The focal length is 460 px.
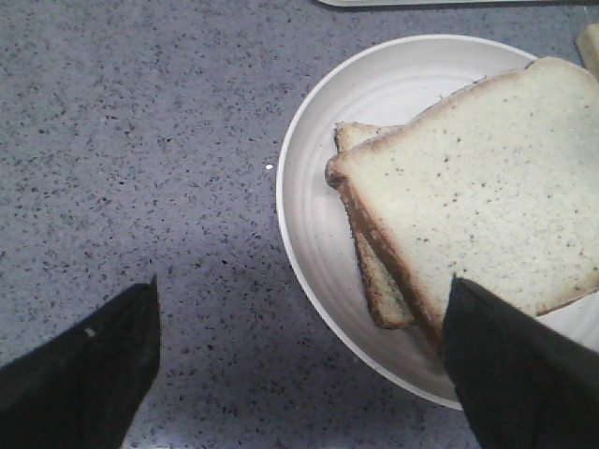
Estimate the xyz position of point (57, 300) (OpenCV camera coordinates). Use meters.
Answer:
(-0.114, 0.046, 0.218)

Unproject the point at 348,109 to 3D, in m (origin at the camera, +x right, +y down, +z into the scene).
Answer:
(0.027, -0.053, 0.258)

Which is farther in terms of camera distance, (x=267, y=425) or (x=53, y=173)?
(x=53, y=173)

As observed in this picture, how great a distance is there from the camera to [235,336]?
0.219 m

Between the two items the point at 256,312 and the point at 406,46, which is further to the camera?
the point at 406,46

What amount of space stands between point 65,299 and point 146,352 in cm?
14.9

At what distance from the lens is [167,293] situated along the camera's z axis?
0.223 meters

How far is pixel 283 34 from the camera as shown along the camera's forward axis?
0.286 meters

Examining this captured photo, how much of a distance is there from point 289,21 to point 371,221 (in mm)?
157

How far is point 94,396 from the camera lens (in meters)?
0.077

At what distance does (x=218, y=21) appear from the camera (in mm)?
285

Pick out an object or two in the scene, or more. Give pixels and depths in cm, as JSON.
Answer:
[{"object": "round white plate", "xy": [314, 234], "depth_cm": 23.4}, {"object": "grey speckled desk", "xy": [140, 159], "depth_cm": 24.7}, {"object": "brown-crusted white-bread sandwich", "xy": [477, 197], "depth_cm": 20.1}]

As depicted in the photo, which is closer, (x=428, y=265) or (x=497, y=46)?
(x=428, y=265)

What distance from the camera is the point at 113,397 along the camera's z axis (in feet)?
0.271

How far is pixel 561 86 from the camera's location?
0.217m

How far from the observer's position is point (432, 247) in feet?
0.641

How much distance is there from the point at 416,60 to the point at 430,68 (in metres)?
0.010
